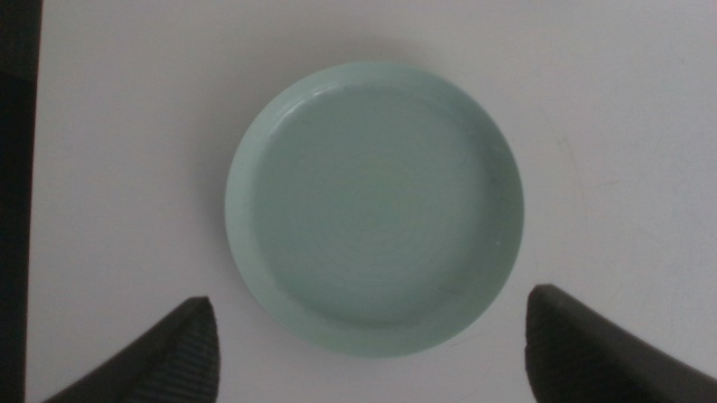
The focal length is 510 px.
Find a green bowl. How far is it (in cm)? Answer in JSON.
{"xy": [375, 207], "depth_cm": 33.6}
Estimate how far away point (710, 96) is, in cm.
34.7
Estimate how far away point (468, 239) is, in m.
0.335
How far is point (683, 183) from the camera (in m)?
0.342
